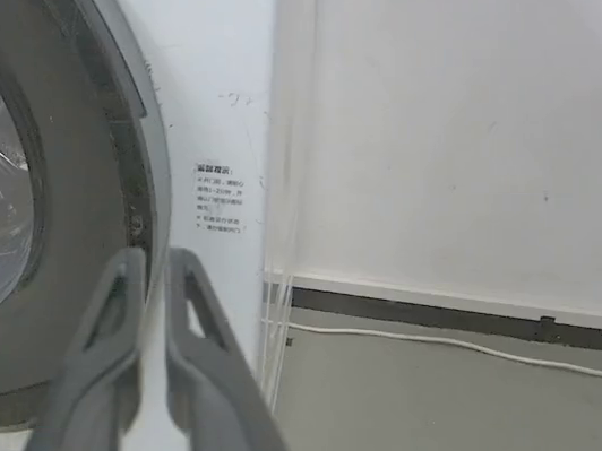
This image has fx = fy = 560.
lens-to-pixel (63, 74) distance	27.8 cm
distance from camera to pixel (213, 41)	30.5 cm
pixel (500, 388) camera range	92.2 cm
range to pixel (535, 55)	81.5 cm
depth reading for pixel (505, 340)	100.7 cm
